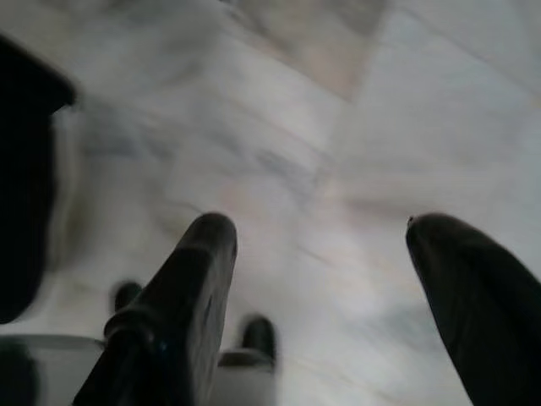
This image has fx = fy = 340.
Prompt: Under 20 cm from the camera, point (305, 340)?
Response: nope

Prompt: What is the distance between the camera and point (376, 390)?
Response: approximately 58.1 cm

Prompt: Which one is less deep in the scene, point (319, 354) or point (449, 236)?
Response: point (449, 236)

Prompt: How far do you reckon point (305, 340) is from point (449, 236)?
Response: approximately 57.3 cm

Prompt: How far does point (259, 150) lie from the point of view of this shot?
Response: approximately 66.6 cm

